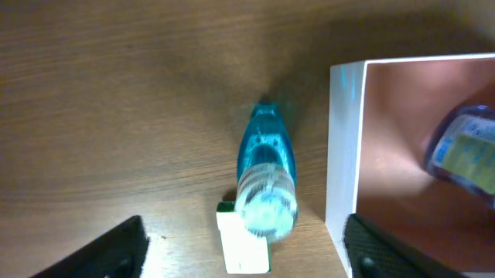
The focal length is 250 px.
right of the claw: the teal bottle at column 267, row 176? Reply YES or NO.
YES
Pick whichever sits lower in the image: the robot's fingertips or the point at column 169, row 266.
the point at column 169, row 266
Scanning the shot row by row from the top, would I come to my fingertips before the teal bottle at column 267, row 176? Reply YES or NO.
NO
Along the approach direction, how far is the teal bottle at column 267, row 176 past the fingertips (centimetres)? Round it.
4 centimetres
